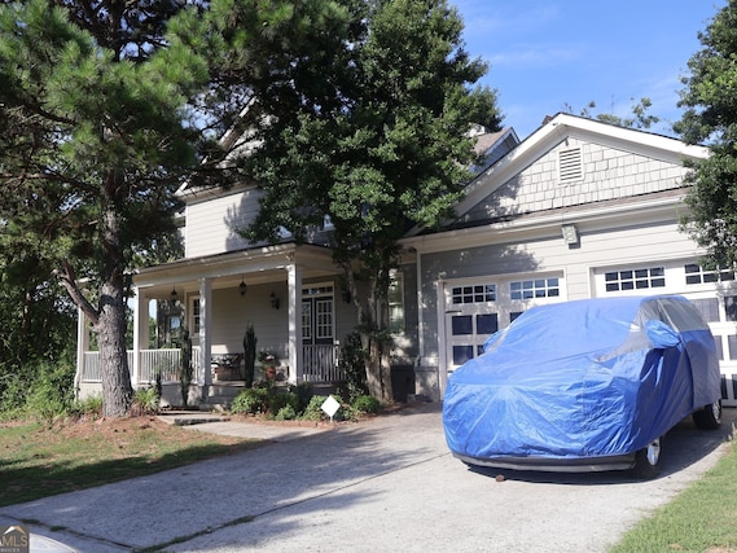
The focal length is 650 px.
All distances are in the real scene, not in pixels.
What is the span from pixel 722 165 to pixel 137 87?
8.15 meters

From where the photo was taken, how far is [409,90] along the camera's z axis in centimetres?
1268

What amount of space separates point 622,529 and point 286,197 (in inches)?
345

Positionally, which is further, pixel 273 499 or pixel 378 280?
pixel 378 280

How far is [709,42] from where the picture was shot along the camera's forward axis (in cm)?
964

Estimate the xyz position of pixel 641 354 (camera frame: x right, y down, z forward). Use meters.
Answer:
(2.73, 0.78, 6.50)

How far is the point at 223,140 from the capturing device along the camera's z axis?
14.1 m

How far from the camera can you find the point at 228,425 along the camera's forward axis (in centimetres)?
1253

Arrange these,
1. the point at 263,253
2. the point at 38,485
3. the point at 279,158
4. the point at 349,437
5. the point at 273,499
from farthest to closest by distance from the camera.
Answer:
the point at 263,253
the point at 279,158
the point at 349,437
the point at 38,485
the point at 273,499

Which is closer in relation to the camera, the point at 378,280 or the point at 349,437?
the point at 349,437

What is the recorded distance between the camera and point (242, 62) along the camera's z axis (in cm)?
1116

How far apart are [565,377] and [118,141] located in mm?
7077

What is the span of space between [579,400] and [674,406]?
1.61 m

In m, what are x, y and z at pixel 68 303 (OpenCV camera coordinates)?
(-11.50, 1.04, 24.66)

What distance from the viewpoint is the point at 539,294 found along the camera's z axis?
13.3m

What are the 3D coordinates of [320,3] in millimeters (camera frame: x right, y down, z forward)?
(-867, -4945, 11710)

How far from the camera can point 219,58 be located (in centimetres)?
1066

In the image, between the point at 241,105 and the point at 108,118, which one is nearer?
the point at 108,118

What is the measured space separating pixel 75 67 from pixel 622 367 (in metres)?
7.88

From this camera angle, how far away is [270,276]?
17877 mm

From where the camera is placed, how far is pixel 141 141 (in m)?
9.64

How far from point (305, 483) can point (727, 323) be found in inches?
317

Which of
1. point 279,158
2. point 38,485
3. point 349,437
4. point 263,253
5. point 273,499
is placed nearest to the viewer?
point 273,499
